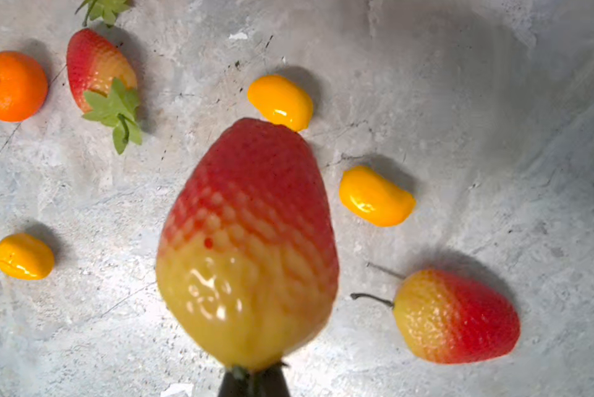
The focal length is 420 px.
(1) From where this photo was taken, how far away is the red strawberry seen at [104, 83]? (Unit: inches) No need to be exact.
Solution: Approximately 10 inches
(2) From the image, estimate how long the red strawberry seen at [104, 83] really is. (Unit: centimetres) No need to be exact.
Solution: Approximately 7 centimetres
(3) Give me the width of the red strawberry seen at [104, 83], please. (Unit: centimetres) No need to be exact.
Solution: Approximately 4 centimetres
